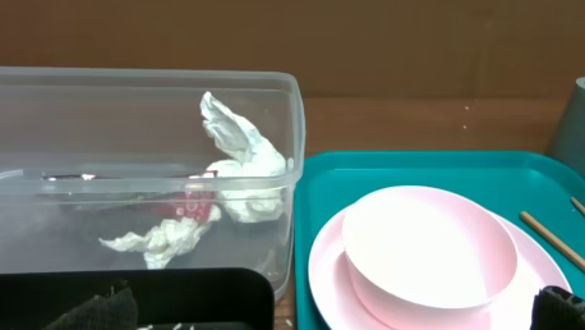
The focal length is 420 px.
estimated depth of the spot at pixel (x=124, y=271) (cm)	26.9
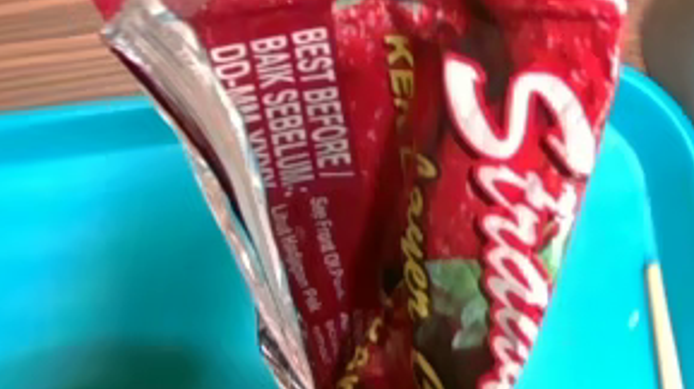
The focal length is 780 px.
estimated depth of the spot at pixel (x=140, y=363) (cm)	24.2
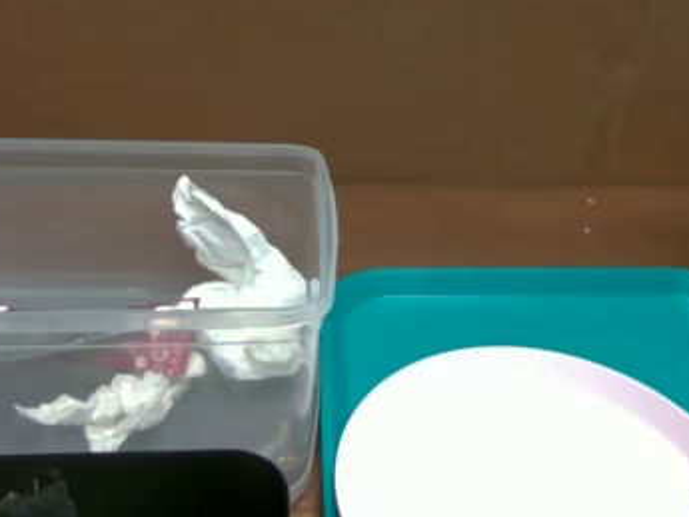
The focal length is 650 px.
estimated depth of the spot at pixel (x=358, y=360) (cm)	38.5
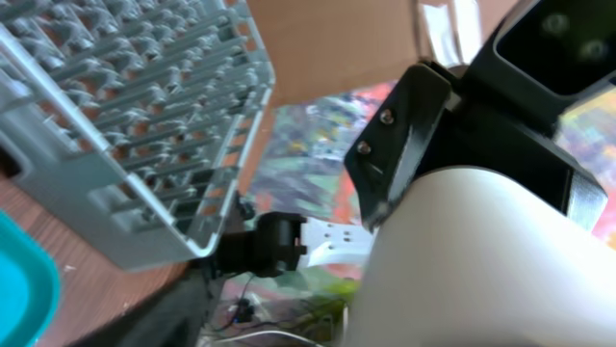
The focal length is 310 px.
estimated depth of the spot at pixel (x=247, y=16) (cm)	61.5
